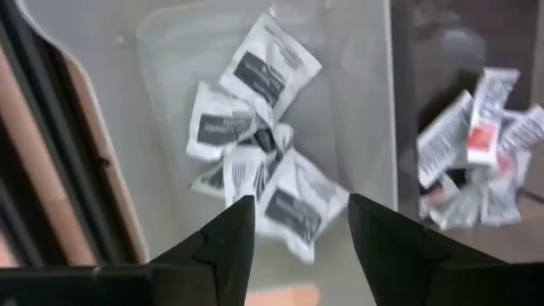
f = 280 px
Is the white packet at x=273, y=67 on the right-hand or left-hand side of the white plastic bin at x=146, y=46 in this picture?
[a] left
[b] right
Answer: [b] right
Does the white packet exceed the width that fits between gripper fingers opened to 1.2 inches?
[a] No
[b] Yes
Answer: [b] Yes
